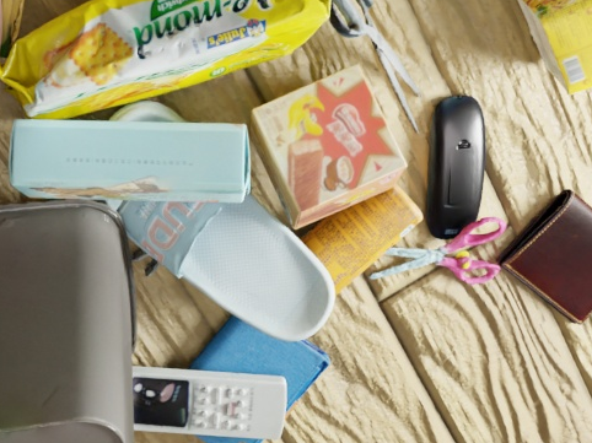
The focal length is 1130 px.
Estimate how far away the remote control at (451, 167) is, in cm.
99.4
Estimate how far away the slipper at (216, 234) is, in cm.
91.1
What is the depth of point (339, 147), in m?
0.869
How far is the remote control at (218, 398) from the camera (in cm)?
100.0
